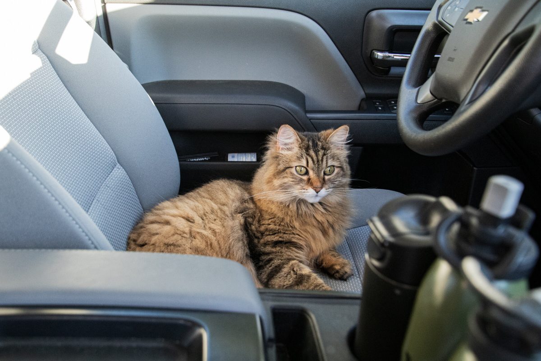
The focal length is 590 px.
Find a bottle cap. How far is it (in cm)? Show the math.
Location: (502, 196)
Endpoints: (492, 215), (512, 178)
Apparent size = √((512 - 492)² + (215 - 178)²) = 42 px
Physical size ≈ 3.9 cm
Depth = focal length × physical size / apparent size = 590 × 3.9 / 42 = 54.8 cm
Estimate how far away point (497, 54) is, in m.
0.765
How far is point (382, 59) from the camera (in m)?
1.276
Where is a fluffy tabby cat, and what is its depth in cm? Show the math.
Location: (265, 214)
Endpoints: (127, 248), (346, 192)
Apparent size = √((346 - 127)² + (248 - 192)²) = 226 px
Physical size ≈ 43.1 cm
Depth = focal length × physical size / apparent size = 590 × 43.1 / 226 = 112.5 cm
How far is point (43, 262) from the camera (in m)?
0.670
